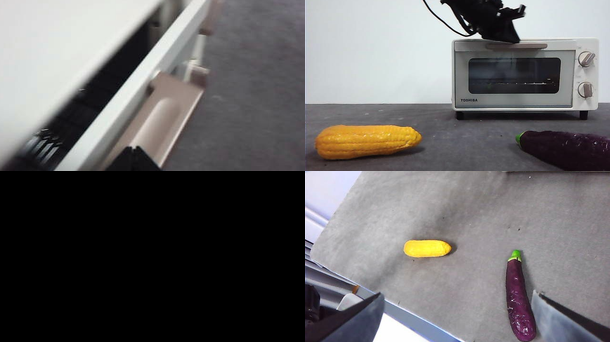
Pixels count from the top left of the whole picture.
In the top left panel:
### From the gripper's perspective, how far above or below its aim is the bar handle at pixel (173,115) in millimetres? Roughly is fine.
9 millimetres up.

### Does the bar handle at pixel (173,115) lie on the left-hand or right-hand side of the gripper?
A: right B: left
A

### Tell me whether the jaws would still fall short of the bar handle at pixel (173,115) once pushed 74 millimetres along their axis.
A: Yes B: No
B

